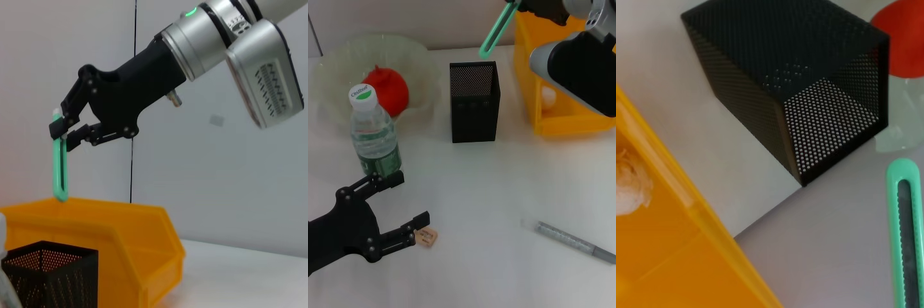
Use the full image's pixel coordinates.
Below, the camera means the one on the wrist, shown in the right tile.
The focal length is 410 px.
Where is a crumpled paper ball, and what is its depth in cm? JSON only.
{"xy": [616, 183], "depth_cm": 25.4}
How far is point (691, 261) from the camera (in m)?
0.36
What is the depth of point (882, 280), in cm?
38.2
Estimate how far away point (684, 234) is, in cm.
36.4
